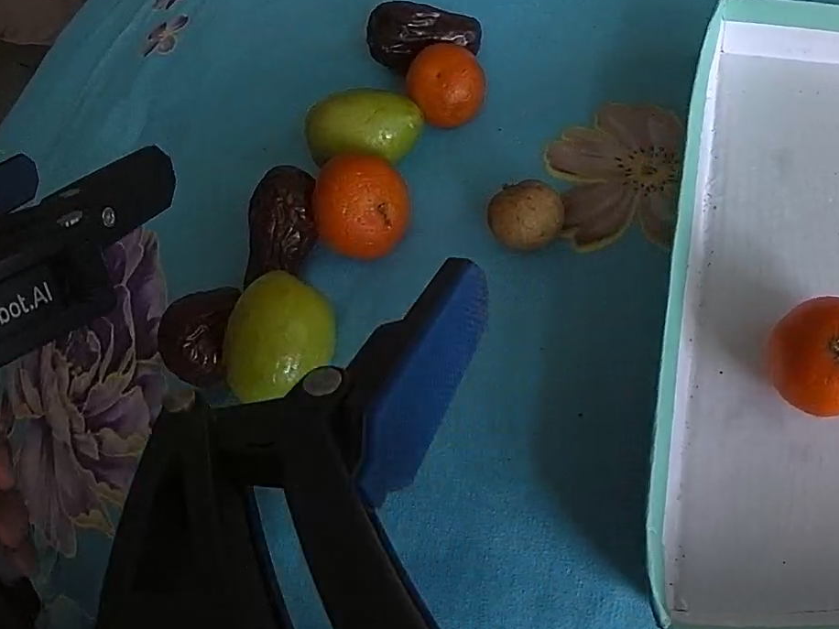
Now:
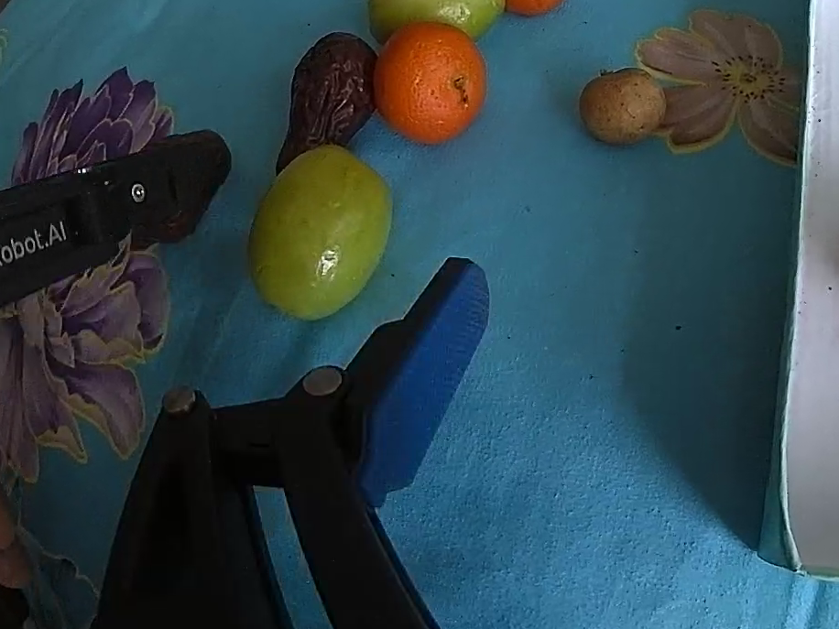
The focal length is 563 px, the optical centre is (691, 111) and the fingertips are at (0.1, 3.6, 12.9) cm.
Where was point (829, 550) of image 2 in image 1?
[729, 609]
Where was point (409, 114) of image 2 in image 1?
[344, 239]
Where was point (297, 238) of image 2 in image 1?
[255, 350]
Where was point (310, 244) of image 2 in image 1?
[265, 356]
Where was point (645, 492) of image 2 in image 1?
[559, 555]
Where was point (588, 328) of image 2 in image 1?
[504, 417]
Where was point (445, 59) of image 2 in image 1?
[366, 189]
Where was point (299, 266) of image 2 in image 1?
[260, 374]
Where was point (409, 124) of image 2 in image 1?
[345, 246]
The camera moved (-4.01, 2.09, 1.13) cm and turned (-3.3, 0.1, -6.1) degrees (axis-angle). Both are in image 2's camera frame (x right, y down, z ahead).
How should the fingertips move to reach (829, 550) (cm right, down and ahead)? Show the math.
Same point in image 1: (729, 609)
Lens distortion: too large to triangulate
Depth: about 11.0 cm
Right of the camera: about 3.6 cm
Down from the camera: about 11.4 cm
Offset = (right, down, depth) - fingertips = (3.6, 11.4, 11.0) - (0.1, 3.6, 12.9) = (3.5, 7.8, -1.9) cm
If I closed now, would that point be between the fingertips? no
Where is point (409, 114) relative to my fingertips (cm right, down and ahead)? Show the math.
Same point in image 1: (344, 239)
Lens distortion: too large to triangulate
Depth: about 15.7 cm
Right of the camera: about -8.6 cm
Down from the camera: about 0.1 cm
Offset = (right, down, depth) - fingertips = (-8.6, 0.1, 15.7) - (0.1, 3.6, 12.9) = (-8.7, -3.5, 2.8) cm
If I closed now, would that point be between the fingertips? no
